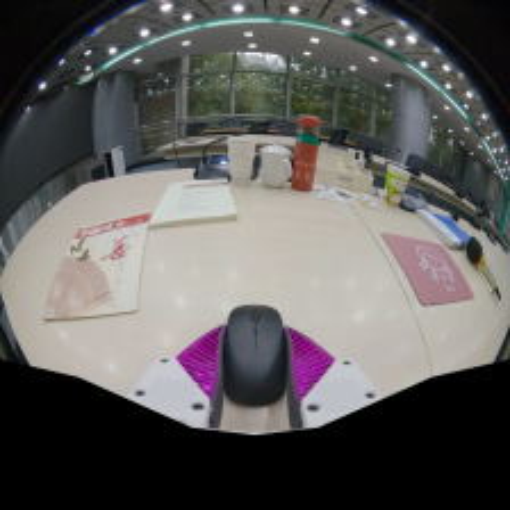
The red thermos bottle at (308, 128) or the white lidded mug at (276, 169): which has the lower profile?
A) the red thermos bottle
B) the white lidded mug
B
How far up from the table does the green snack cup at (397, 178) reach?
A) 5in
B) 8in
A
